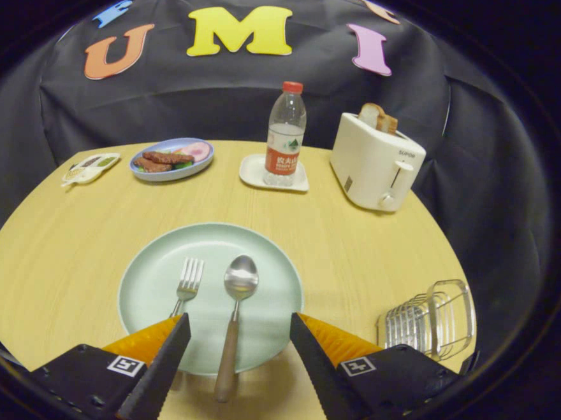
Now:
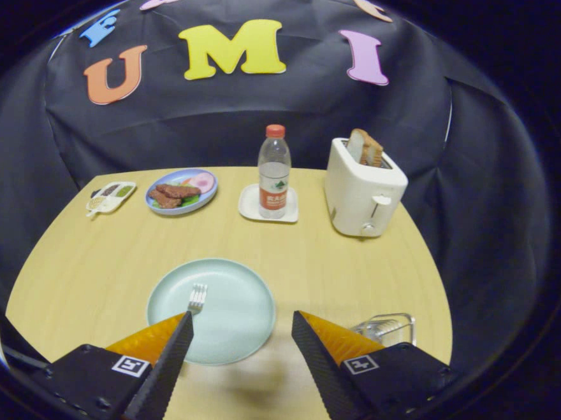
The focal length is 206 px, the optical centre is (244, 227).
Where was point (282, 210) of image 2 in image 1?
[291, 178]
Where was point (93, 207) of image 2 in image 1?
[69, 178]
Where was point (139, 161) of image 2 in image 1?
[126, 136]
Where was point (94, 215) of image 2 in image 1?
[70, 186]
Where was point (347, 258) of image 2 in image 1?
[367, 231]
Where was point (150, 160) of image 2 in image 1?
[138, 136]
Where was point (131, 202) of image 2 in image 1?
[112, 172]
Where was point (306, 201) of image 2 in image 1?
[314, 174]
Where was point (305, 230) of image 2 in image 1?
[317, 200]
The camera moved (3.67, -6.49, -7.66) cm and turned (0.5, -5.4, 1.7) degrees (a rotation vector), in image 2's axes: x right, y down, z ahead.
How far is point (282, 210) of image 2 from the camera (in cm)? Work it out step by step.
Match in image 1: (291, 178)
Lens distortion: too large to triangulate
Estimated depth ≈ 44.5 cm
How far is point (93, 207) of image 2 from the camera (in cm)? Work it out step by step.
Match in image 1: (69, 178)
Lens distortion: too large to triangulate
Estimated depth ≈ 51.5 cm
